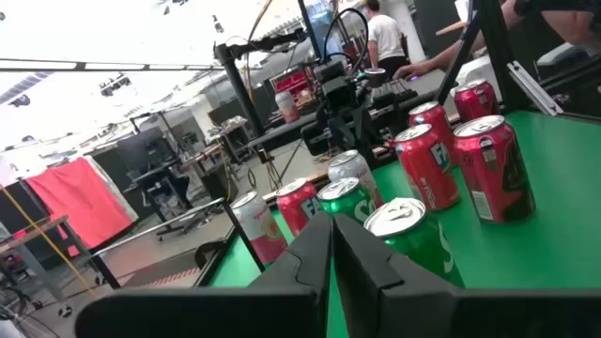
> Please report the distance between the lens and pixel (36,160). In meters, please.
4.550 meters
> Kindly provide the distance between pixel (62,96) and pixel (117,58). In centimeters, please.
150.8 centimeters
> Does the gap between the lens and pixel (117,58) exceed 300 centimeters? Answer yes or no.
yes
